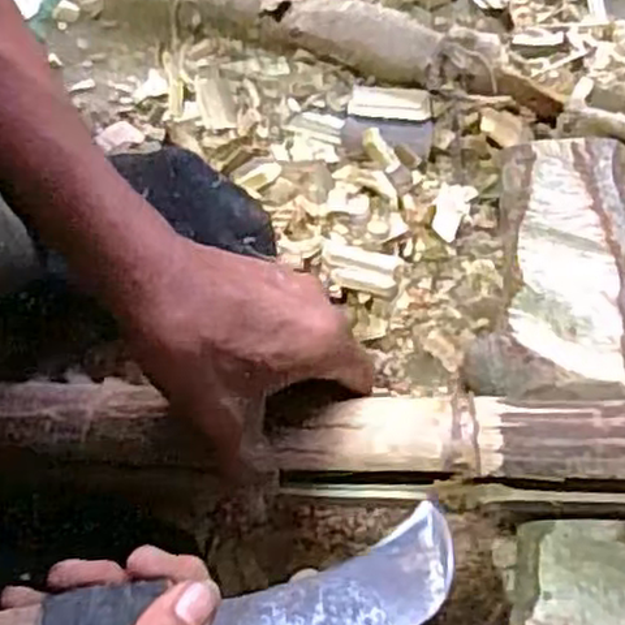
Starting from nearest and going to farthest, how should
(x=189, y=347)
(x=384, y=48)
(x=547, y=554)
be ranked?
(x=189, y=347) → (x=547, y=554) → (x=384, y=48)

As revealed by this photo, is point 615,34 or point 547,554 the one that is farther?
point 615,34

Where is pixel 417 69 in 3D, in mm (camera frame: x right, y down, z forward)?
(63, -145, 521)

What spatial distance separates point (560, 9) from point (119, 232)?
12.62 inches

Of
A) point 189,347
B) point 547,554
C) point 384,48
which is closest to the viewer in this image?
point 189,347

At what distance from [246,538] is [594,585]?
190 millimetres

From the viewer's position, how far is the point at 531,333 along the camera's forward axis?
479 millimetres

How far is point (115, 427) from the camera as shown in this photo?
0.476 meters

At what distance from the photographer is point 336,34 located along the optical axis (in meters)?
0.523

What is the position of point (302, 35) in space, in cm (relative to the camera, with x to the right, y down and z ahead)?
(-0.6, -16.7, 52.8)

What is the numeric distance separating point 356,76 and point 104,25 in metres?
0.162

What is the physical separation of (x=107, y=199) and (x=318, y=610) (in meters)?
0.191

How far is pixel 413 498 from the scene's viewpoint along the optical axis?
448 millimetres

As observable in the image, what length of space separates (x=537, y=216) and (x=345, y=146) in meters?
0.129

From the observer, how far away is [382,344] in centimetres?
52.9

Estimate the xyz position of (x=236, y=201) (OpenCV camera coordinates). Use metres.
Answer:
(-0.044, -0.065, 0.521)

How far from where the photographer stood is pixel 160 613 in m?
0.351

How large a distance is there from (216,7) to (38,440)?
26.9 cm

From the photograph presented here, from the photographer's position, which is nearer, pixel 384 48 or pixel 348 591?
pixel 348 591

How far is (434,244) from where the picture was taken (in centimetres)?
52.5

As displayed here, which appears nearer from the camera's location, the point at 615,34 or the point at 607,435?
the point at 607,435

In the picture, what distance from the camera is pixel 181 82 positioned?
554 mm

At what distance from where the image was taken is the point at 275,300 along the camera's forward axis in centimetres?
41.7
